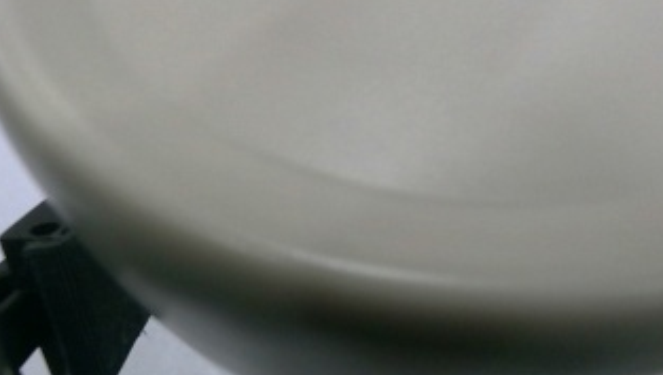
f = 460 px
Q1. Distance from the surface at (41, 291) to the surface at (395, 310)?
1) 3 cm 2) 5 cm 3) 9 cm
A1. 2

Q2. From where this photo was taken, how far away is the surface at (62, 274)?
1) 3 cm 2) 11 cm 3) 7 cm 4) 4 cm
A2. 3

Q3. I'm checking: the surface at (318, 344) further than 10 cm from the camera?
1) No 2) Yes
A3. 1

